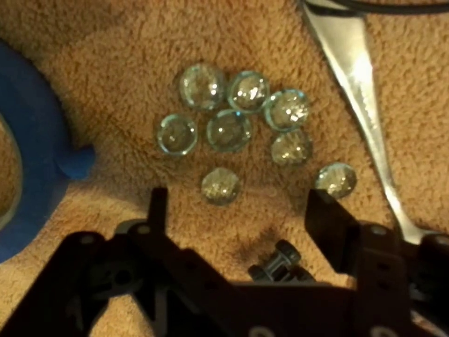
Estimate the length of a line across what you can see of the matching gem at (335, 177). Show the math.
Physical size ≈ 1.9 cm
Edges: (320, 170), (354, 187)
Size in the image = √((354 - 320)² + (187 - 170)²) = 38 px
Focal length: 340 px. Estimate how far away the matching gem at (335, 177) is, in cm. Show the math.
Depth = focal length × physical size / size in the image = 340 × 1.9 / 38 = 17.0 cm
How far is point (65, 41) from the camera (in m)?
0.14
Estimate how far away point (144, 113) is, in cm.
15.2
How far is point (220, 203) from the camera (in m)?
0.17
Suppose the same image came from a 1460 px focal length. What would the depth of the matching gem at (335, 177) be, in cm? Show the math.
Depth = focal length × physical size / size in the image = 1460 × 1.9 / 38 = 73.0 cm
